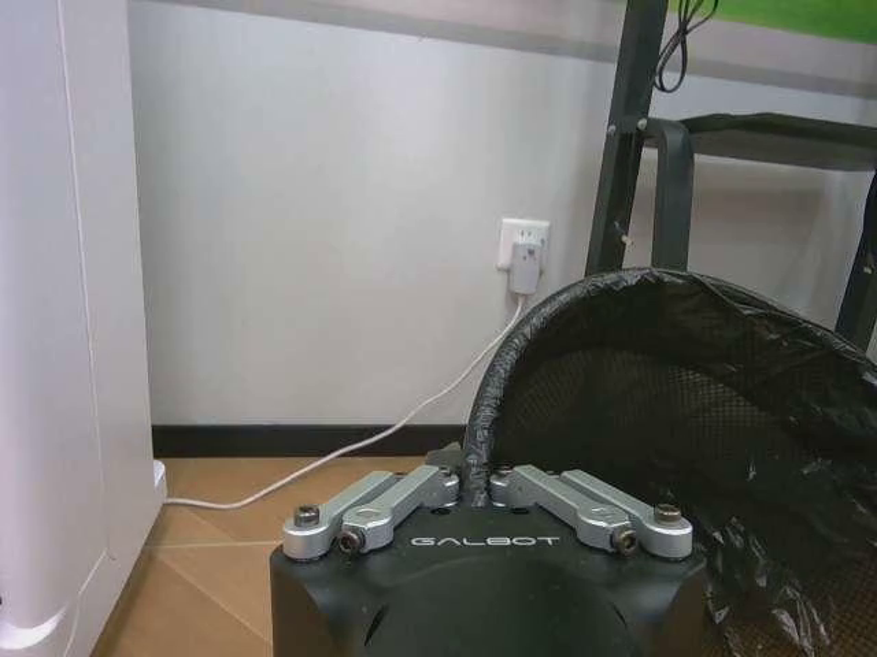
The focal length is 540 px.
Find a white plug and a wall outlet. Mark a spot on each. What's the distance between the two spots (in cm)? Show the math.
White plug: pixel (525, 267), depth ~ 89.0 cm
Wall outlet: pixel (513, 229), depth ~ 89.9 cm
Gap across the image ~ 6.8 cm
Depth gap = 89.9 - 89.0 = 0.9 cm
Straight-line distance = sqrt(gap across the image**2 + depth gap**2) = sqrt(6.8**2 + 0.9**2) = 6.9 cm
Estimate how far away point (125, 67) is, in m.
0.52
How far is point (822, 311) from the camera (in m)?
1.06
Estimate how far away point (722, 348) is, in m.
0.25
